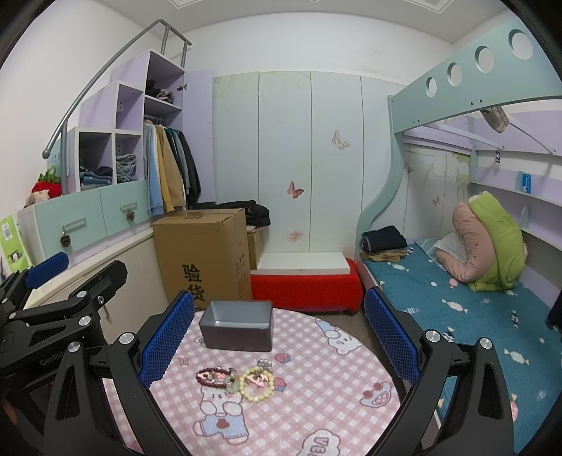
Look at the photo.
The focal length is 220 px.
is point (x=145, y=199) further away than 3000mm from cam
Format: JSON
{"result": false}
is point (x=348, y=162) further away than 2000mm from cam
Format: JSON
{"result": false}
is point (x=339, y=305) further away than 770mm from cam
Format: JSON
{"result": true}
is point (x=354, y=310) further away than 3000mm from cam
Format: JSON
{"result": false}
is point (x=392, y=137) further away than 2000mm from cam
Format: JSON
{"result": false}
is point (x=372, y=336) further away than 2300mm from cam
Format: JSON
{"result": false}
